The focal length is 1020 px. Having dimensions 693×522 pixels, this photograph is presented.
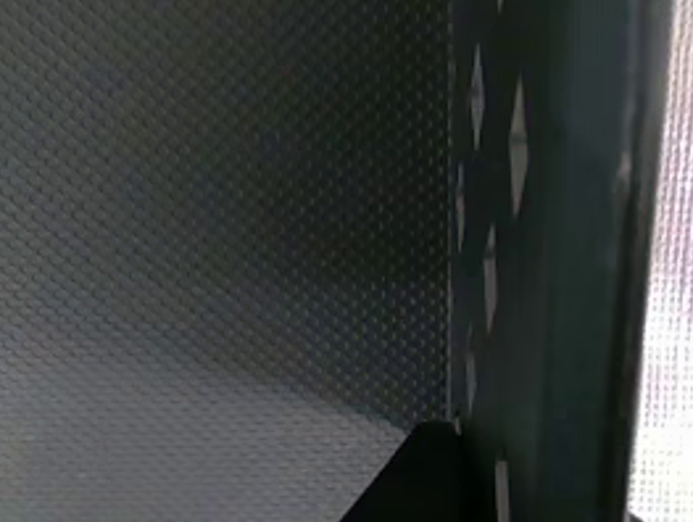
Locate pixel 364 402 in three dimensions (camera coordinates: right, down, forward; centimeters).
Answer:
(0.2, 1.6, 11.7)

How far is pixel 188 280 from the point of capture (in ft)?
0.37

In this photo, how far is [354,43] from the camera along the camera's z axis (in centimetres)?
10.4

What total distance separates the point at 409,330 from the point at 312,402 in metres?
0.01

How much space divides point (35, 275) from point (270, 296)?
26 mm

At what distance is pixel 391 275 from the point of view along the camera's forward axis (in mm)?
111

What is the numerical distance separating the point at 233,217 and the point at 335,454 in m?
0.03

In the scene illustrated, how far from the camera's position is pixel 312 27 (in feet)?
0.34

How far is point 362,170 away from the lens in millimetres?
108

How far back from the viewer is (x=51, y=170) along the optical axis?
0.11 m

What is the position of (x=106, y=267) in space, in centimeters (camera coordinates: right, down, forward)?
(-2.6, 0.1, 11.4)

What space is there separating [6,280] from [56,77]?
2.4cm

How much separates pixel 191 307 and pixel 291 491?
0.03 m

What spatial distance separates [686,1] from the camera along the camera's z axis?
4.00 inches

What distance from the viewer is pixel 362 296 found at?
113 mm

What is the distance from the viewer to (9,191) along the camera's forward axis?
0.11 m

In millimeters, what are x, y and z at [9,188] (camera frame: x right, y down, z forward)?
(-36, -8, 111)

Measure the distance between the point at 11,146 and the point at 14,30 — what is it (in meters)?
0.01
